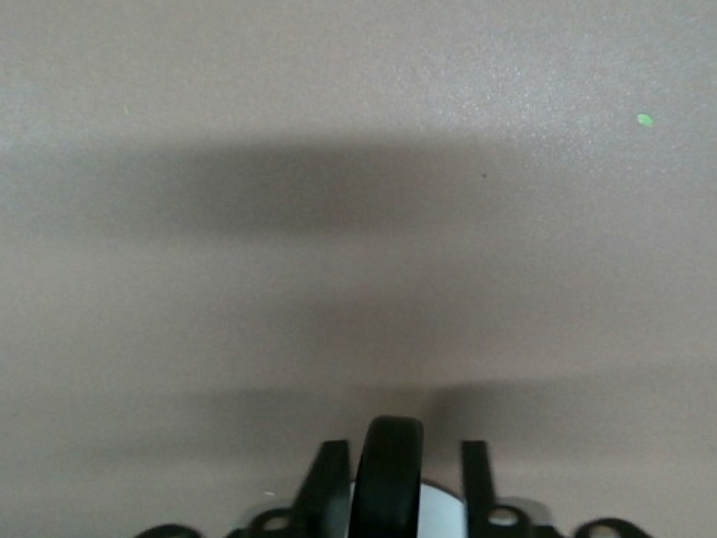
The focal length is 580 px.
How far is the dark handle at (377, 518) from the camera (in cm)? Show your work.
Physical size ≈ 1.7 cm
Edges: (350, 516), (416, 521)
Size in the image = √((416 - 350)² + (521 - 516)²) = 66 px
Depth = focal length · physical size / size in the image = 580 · 1.7 / 66 = 14.9 cm
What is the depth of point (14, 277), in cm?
19.6
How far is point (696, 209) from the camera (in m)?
0.193
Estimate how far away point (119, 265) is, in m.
0.196
